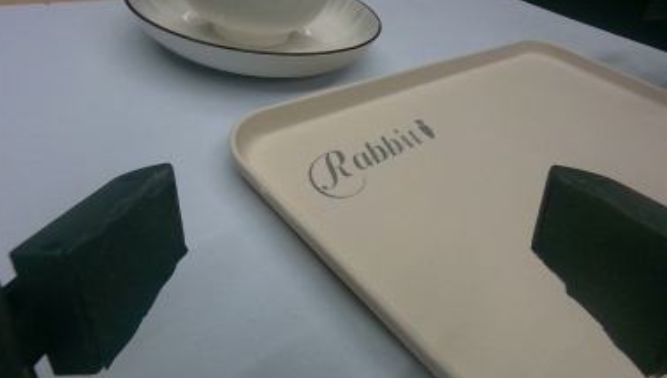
Measure the spot at pixel column 469, row 167 to the spot at pixel column 127, row 232, straight line. Answer in centimetres. Answer: Roughly 19.1 cm
Measure the straight-line distance from the spot at pixel column 44, row 125 to the spot at pixel column 521, row 64. Answer in centimetres. Answer: Roughly 38.3 cm
Please report the distance between the lens and the spot at pixel column 127, row 232. Answer in centimetres. Answer: Roughly 6.7 cm
Give me the range from the camera to the spot at pixel column 469, row 167. Answer in centimetres. Answer: Roughly 21.9 cm
In this picture, how far from the camera is the spot at pixel column 201, row 143? Answer in centimetres. Answer: Roughly 19.6 cm
Measure the straight-line distance from the spot at pixel column 249, row 266 to the spot at pixel column 328, row 306. Answer in centimetres. Answer: Roughly 3.4 cm
Please report the distance between the lens and the spot at pixel column 44, row 125. Answer in centimetres. Answer: Roughly 18.3 cm
Which of the spot at pixel column 249, row 266 and the spot at pixel column 521, row 64 is at the front, depth-wise? Answer: The spot at pixel column 249, row 266
